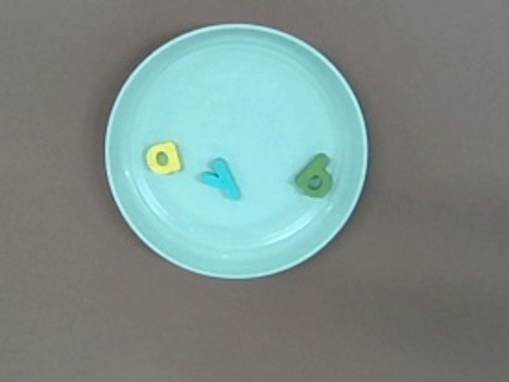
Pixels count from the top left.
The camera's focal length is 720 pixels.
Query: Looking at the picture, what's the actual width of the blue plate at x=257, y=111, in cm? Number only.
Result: 19.7
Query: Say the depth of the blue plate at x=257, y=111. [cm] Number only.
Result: 55.2
